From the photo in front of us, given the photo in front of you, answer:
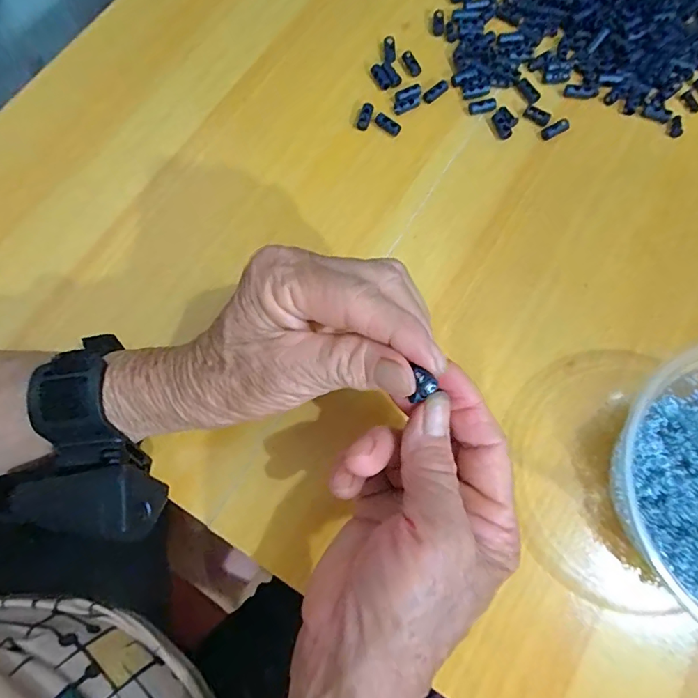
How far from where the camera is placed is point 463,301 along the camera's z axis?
11.50 inches

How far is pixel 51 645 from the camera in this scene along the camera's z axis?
0.855 ft

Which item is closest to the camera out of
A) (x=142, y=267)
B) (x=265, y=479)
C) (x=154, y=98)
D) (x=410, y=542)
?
(x=410, y=542)

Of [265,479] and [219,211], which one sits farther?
[219,211]

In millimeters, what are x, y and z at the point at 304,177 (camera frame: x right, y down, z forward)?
(-30, -118, 325)

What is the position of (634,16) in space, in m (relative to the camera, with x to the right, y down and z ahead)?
(0.207, -0.240, 0.340)

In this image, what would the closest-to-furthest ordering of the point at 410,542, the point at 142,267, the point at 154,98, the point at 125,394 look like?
the point at 410,542 < the point at 125,394 < the point at 142,267 < the point at 154,98

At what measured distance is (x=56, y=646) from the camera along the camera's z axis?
261 millimetres

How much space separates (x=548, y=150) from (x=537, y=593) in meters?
0.28

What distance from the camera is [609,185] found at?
0.31m

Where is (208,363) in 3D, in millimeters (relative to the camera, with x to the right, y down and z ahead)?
(-62, 7, 208)

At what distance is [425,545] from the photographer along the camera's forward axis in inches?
6.62

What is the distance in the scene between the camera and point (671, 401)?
254mm

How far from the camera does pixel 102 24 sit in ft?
1.19

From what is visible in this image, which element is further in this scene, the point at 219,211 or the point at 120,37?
the point at 120,37

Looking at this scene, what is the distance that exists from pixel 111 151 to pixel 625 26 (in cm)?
37.8

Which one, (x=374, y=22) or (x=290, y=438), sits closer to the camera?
(x=290, y=438)

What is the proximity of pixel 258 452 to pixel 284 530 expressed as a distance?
0.147 feet

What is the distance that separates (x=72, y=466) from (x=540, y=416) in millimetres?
249

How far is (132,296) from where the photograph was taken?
0.987ft

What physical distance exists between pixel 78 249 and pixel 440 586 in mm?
291

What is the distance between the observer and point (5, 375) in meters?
0.23

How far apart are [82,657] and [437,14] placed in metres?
0.48
